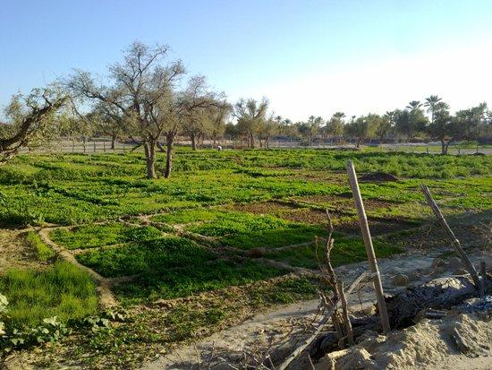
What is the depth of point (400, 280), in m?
9.45
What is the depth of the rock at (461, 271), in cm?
921.1
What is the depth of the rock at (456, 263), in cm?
1064.1
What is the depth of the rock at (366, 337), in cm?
558.2
